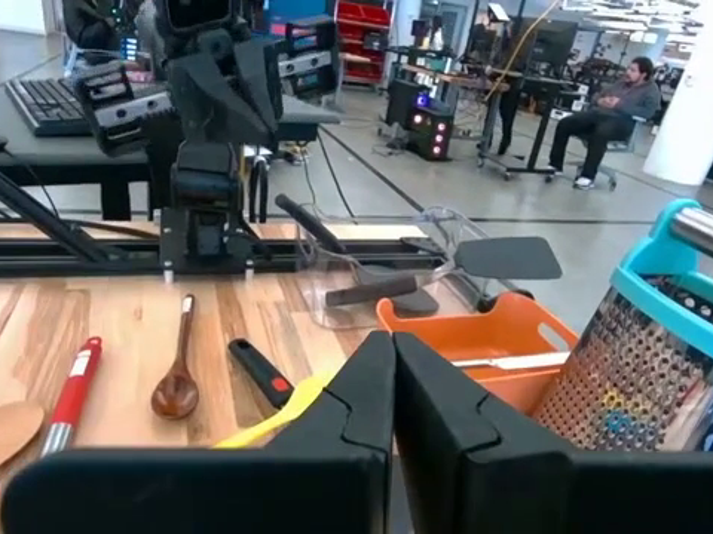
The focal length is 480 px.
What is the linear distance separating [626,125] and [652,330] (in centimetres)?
496.2

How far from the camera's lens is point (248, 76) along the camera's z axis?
30.6 cm

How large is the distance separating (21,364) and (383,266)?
0.48m

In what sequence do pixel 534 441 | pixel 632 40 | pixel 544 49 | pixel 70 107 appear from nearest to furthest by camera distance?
pixel 534 441 → pixel 70 107 → pixel 544 49 → pixel 632 40

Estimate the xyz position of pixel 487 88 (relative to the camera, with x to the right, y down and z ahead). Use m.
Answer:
(1.241, -1.694, 4.597)

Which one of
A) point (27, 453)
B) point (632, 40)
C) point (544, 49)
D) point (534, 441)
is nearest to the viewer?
point (534, 441)

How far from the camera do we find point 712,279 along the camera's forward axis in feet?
1.20

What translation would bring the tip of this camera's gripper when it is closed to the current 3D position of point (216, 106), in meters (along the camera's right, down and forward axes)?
(-0.096, -0.120, 0.192)

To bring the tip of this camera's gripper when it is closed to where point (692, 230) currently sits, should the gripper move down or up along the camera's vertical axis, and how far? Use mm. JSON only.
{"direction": "up", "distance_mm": 44}

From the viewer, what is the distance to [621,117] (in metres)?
4.48

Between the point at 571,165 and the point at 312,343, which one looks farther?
the point at 571,165

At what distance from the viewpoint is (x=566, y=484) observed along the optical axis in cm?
3.7

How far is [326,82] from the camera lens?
0.37 m

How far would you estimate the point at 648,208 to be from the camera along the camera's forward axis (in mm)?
4596

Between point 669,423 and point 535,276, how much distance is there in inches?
10.65

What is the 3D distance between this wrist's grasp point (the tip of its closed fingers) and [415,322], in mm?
442

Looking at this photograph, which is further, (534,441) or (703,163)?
(703,163)

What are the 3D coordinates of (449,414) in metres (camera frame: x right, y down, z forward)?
(0.013, 0.020, 0.067)

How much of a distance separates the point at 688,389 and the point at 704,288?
9.7cm

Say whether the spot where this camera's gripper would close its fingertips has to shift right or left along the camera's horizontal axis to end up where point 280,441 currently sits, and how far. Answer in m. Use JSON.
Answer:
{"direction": "left", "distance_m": 0.018}

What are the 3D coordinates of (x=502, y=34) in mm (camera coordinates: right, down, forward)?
(1343, -2140, 4466)

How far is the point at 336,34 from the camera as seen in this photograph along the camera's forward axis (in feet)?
1.18

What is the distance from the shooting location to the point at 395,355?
8.9 cm

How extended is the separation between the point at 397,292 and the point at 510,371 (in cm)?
17.8

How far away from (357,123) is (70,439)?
211.38 inches

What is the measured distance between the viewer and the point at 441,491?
0.07m
